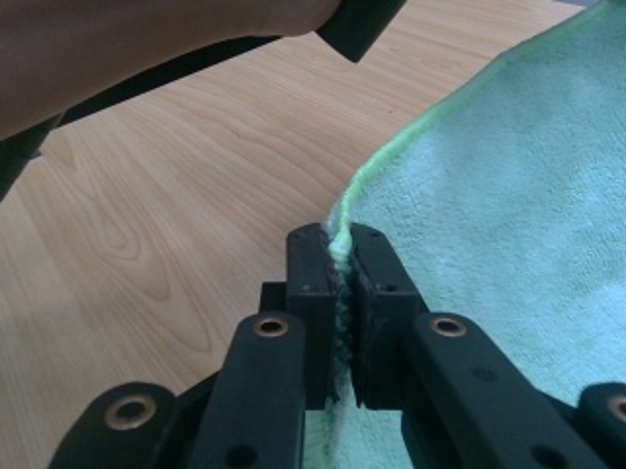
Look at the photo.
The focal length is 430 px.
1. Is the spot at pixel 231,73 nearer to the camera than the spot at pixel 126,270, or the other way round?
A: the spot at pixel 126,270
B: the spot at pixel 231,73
A
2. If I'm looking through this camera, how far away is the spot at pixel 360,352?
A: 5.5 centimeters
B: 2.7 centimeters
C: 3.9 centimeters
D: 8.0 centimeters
D
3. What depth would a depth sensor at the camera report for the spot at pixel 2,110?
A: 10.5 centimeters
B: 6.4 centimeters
A
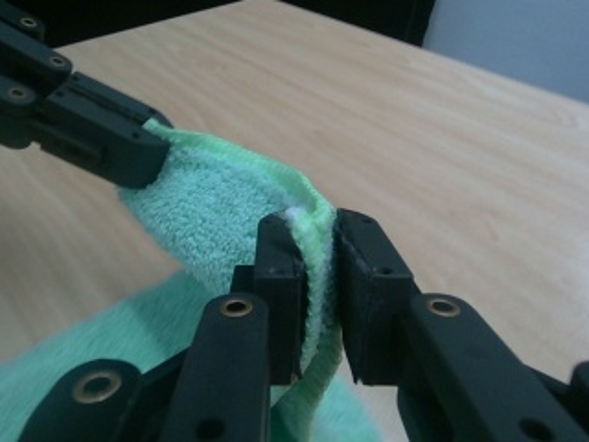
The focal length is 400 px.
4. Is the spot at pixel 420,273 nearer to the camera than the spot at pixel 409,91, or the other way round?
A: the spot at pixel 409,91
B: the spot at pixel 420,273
B
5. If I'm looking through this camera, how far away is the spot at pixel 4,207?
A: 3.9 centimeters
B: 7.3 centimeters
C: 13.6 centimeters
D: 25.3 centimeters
D
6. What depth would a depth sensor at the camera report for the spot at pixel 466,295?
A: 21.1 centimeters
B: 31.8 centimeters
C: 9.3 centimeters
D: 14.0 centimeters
A
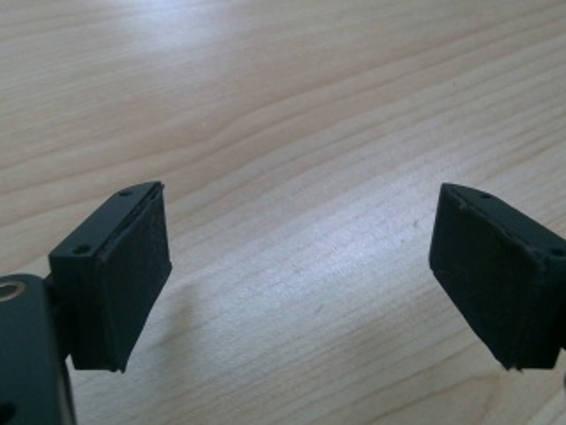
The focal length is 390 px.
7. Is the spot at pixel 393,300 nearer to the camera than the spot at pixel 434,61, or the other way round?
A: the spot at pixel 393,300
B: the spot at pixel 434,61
A
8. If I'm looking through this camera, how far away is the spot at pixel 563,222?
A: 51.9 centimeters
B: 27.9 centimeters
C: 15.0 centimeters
C
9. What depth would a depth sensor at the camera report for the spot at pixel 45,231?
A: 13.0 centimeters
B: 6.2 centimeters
A
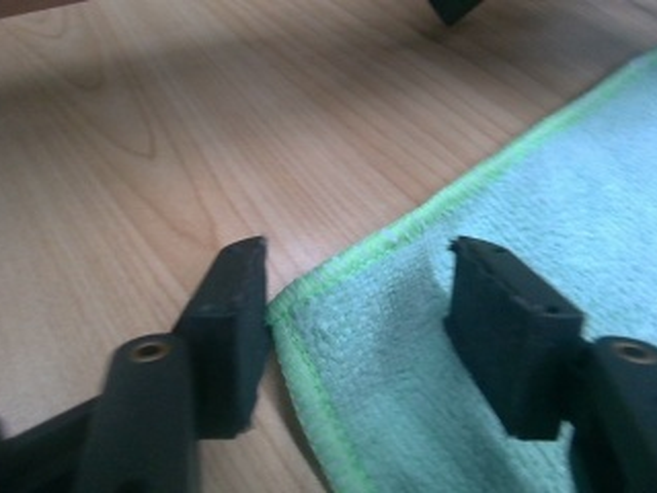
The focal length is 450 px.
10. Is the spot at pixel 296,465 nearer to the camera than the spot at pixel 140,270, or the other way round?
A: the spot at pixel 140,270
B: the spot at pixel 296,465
B
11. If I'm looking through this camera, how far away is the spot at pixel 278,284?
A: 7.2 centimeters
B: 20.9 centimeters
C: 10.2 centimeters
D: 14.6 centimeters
C
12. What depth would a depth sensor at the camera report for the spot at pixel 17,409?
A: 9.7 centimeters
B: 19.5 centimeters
A
